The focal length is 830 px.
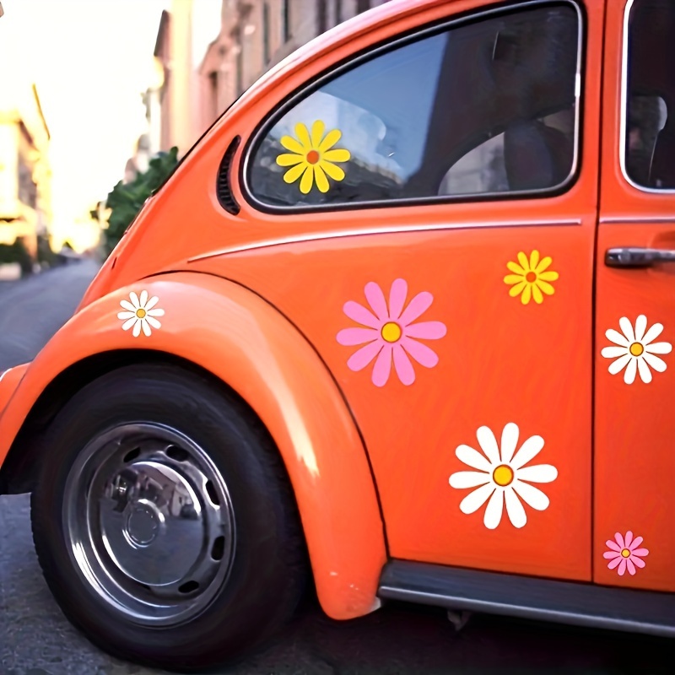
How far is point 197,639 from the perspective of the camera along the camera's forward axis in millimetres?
2270

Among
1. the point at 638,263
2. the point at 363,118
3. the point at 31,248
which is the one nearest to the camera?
the point at 638,263

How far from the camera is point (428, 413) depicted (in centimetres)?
212

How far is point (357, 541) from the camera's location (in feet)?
7.02

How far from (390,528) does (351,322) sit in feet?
1.79

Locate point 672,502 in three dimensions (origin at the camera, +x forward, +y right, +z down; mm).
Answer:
(1964, 789, 388)

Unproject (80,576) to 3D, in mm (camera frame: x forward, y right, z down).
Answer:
(2434, -749, 697)

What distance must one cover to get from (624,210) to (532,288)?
0.93 ft

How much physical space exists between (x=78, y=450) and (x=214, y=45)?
93.1ft

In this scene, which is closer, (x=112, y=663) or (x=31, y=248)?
(x=112, y=663)

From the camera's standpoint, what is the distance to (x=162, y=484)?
2.36m

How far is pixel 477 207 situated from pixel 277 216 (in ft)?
1.87

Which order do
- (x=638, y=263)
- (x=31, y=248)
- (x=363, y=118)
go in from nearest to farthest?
1. (x=638, y=263)
2. (x=363, y=118)
3. (x=31, y=248)

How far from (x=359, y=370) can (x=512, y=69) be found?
34.2 inches

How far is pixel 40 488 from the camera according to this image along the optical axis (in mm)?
2475

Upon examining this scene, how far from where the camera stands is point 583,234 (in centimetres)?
200

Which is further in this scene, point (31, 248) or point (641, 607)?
point (31, 248)

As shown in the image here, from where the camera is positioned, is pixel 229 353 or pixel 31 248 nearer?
pixel 229 353

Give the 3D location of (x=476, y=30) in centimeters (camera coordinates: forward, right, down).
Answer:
(219, 36, -80)

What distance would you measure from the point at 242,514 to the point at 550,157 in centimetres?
122

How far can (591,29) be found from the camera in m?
2.05

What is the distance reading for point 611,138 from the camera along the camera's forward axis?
6.66ft

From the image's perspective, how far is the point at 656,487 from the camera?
1.97 meters
